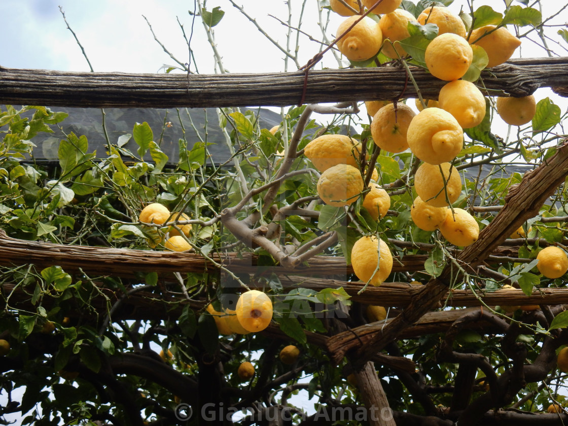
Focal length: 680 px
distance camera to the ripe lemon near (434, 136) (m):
0.912
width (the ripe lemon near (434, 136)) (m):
0.076
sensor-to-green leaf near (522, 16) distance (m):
1.095
